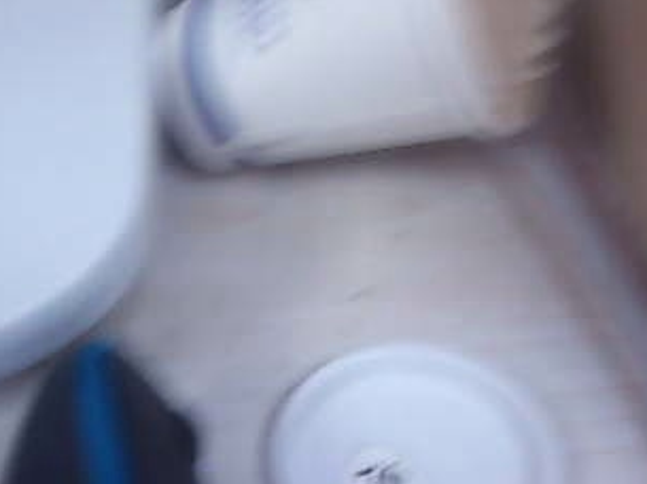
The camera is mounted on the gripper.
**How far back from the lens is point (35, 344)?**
~21.2 centimeters

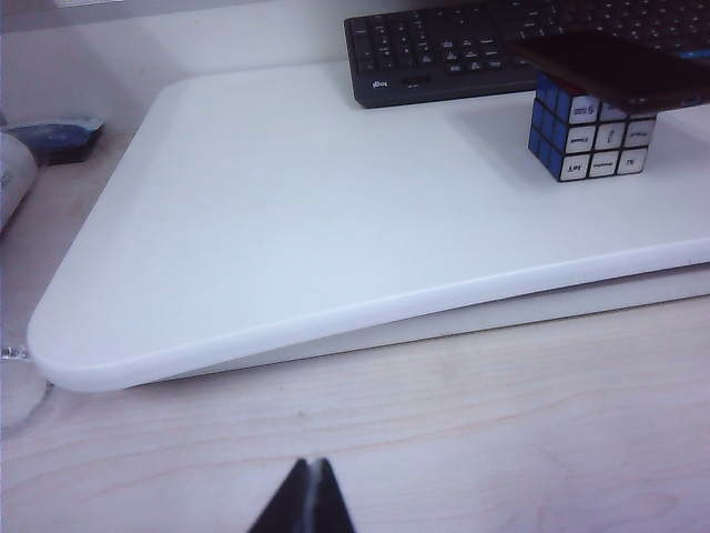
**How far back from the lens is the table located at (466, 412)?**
~26.0 centimeters

